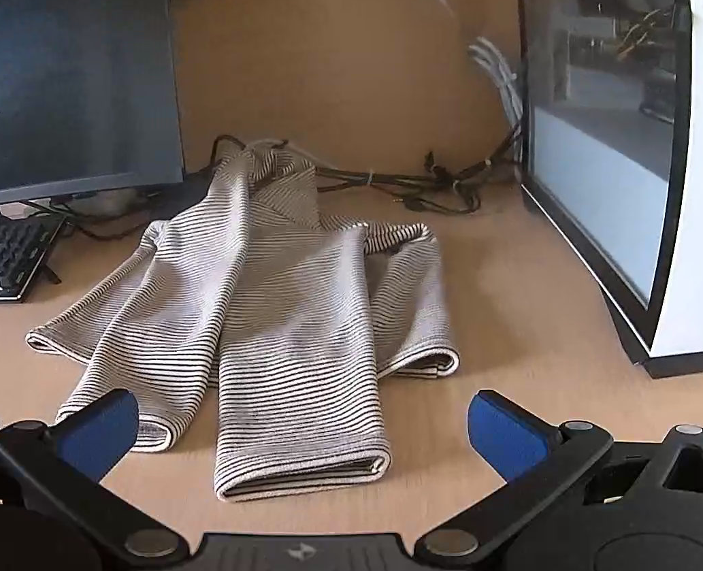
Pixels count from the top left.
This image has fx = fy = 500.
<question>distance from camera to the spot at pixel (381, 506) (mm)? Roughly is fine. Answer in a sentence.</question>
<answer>Judging by eye, the spot at pixel (381, 506) is 245 millimeters from the camera.</answer>
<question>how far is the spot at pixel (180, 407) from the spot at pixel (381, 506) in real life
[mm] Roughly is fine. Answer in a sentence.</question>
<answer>The vector from the spot at pixel (381, 506) to the spot at pixel (180, 407) has a length of 141 millimeters.</answer>
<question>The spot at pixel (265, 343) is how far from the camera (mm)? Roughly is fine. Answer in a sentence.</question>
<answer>Relative to the camera, the spot at pixel (265, 343) sits at a depth of 351 millimeters.</answer>
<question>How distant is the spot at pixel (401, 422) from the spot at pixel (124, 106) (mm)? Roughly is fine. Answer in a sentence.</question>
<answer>The estimated distance from the spot at pixel (401, 422) to the spot at pixel (124, 106) is 393 millimeters.</answer>
